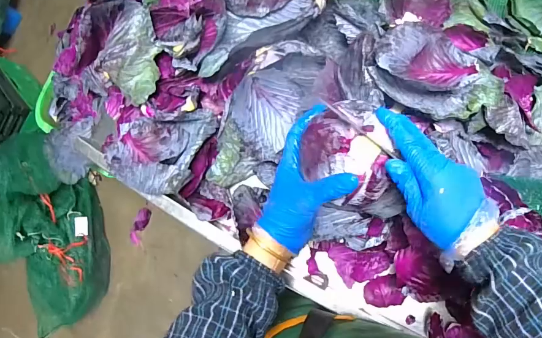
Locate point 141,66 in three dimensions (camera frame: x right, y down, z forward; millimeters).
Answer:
(-205, -162, 547)

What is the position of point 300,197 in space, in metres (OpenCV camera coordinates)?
(0.030, 0.029, 0.380)

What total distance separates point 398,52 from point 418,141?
13.0 cm

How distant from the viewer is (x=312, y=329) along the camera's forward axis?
0.427m

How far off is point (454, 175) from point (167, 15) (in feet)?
1.568

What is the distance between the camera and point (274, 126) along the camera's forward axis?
0.555 m

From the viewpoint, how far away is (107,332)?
1.412 meters

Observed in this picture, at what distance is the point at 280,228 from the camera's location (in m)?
0.395

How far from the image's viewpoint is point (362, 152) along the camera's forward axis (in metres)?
0.350

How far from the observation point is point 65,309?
118.8cm

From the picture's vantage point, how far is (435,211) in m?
0.309

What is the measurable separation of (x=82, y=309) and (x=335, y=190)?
1289 millimetres

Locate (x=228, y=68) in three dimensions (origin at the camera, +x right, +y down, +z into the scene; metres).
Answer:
(-0.063, -0.141, 0.515)

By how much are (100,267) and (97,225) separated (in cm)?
16.6

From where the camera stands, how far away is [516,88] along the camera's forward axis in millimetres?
449

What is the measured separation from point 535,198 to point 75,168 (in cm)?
87.6

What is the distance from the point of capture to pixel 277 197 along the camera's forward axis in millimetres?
405

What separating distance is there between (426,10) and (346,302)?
450mm
